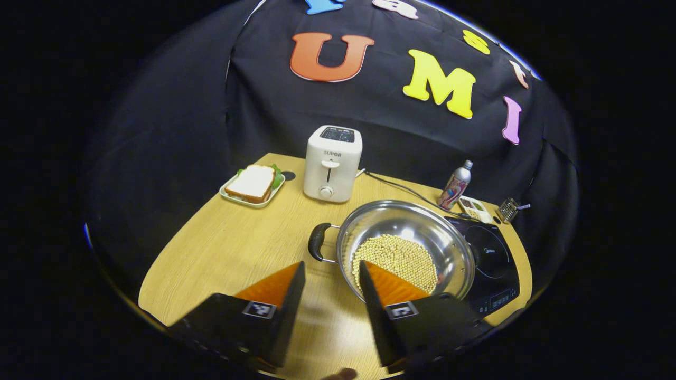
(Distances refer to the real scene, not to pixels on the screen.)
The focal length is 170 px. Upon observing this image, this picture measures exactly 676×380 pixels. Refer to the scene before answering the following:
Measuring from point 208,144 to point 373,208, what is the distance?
2.009 ft

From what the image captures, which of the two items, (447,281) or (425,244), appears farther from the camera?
(425,244)

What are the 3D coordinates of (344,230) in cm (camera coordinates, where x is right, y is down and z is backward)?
(1.1, 6.5, -25.2)

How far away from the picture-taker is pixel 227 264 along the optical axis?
21.4 cm

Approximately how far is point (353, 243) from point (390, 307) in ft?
0.696

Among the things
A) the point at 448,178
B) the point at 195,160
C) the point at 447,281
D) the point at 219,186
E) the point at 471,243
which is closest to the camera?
the point at 447,281

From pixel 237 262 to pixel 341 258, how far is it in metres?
0.174

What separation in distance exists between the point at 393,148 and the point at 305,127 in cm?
34.9

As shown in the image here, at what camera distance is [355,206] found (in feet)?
1.329

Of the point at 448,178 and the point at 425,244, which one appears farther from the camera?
the point at 448,178

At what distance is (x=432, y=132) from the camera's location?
1.830ft

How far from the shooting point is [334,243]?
11.87 inches

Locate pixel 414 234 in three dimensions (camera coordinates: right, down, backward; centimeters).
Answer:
(16.3, 9.8, -31.8)

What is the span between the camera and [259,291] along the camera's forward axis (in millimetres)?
88

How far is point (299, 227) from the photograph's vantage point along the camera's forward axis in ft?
1.047

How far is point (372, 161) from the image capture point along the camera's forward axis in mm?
651

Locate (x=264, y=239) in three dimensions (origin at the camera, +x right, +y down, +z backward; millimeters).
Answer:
(-131, 96, -277)

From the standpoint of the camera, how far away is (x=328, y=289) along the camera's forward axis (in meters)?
0.219

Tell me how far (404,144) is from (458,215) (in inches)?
14.19

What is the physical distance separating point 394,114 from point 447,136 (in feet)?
0.834

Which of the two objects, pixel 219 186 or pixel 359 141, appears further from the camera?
pixel 219 186

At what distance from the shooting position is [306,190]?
0.387 m

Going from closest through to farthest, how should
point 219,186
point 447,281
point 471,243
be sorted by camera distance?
1. point 447,281
2. point 471,243
3. point 219,186
